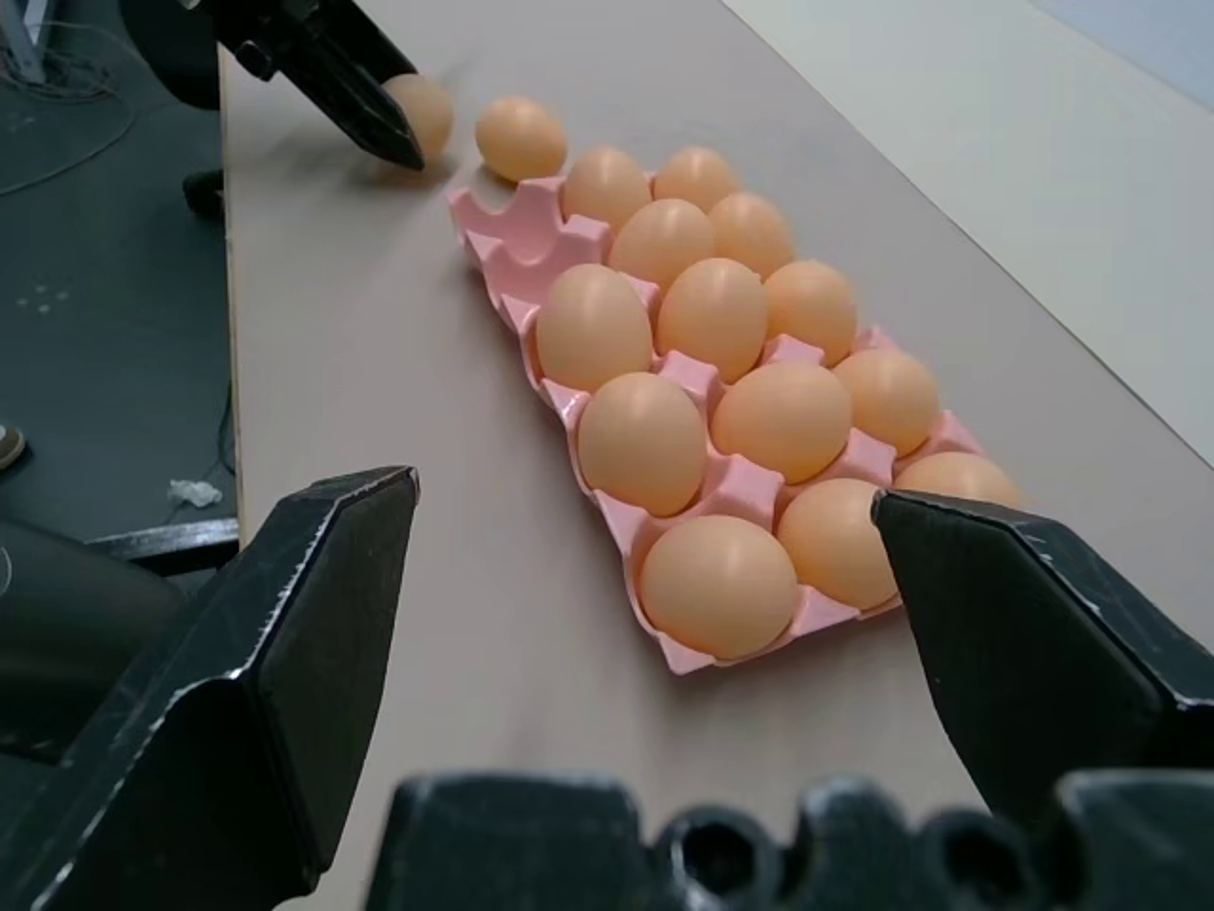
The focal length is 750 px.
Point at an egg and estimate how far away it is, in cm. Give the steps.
Position in the image: (717, 579)
Edges: (651, 551), (789, 619)
Size in pixels = √((789 − 651)² + (619 − 551)²) = 154 px
Physical size ≈ 4.0 cm
Depth = focal length × physical size ÷ size in pixels = 750 × 4.0 ÷ 154 = 19.5 cm
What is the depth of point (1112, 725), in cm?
6.1
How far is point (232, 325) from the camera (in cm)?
29.0
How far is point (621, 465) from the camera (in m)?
0.218
